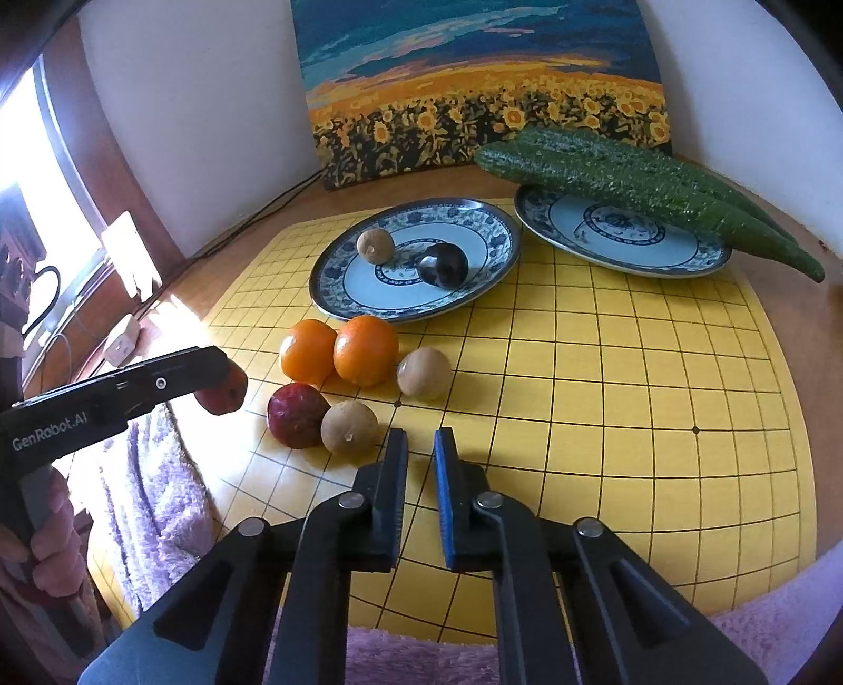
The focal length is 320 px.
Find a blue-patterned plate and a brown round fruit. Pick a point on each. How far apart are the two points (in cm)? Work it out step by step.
Blue-patterned plate: at (327, 285), depth ≈ 21.9 cm
Brown round fruit: at (349, 427), depth ≈ 12.5 cm
Offset across the image ≈ 8.6 cm
Depth offset = 21.9 - 12.5 = 9.4 cm
Total distance = sqrt(offset across the image^2 + depth offset^2) = sqrt(8.6^2 + 9.4^2) = 12.7 cm
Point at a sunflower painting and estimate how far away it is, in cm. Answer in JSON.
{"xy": [474, 85], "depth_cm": 29.5}
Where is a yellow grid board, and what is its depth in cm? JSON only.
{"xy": [606, 422], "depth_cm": 12.0}
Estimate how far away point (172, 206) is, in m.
0.390
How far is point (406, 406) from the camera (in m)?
0.152
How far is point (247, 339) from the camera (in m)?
0.221
